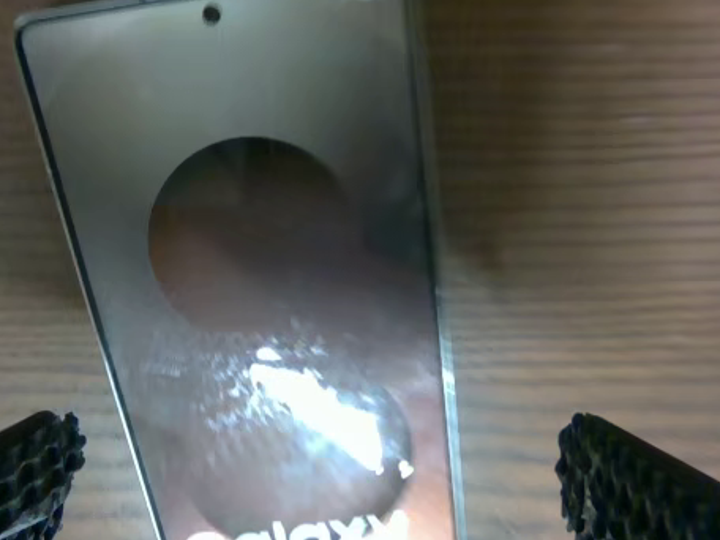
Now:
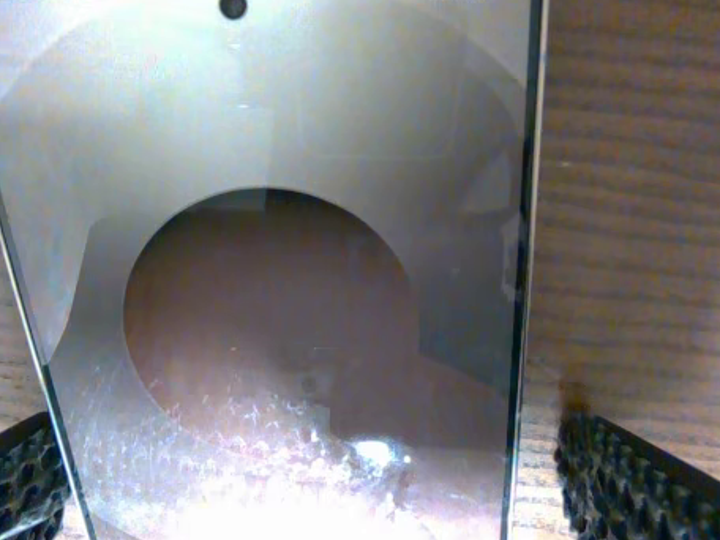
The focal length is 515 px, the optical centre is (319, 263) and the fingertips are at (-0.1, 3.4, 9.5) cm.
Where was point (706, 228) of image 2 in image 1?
[531, 134]
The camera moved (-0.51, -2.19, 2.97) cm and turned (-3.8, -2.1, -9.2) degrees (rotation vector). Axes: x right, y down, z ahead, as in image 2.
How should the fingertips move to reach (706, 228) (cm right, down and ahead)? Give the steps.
Match in image 1: (531, 134)
Lens distortion: small
Without the rotation = (531, 134) rotated by (3.8, 2.1, 9.2) degrees = (579, 133)
Shift in x = 579 - 706 = -127 px
Pixels from centre = 579 - 319 = 260 px
Depth = (focal length * move right - pixels from centre * move ahead) / shift = (515 * (-0.51) - 260 * 2.97) / (-127) = (-262.65 - 772.2) / (-127) = -1034.85 / (-127) = 8.1 cm
Right of the camera = (x - centre x) * depth / focal length = (706 - 319) * 8.1 / 515 = 6.1 cm
Down from the camera = (y - centre y) * depth / focal length = (228 - 263) * 8.1 / 515 = -0.6 cm
Offset = (right, down, depth) - fingertips = (6.1, -0.6, 8.1) - (-0.1, 3.4, 9.5) = (6.2, -4.0, -1.4) cm
Would closing now pinch that exact spot? no
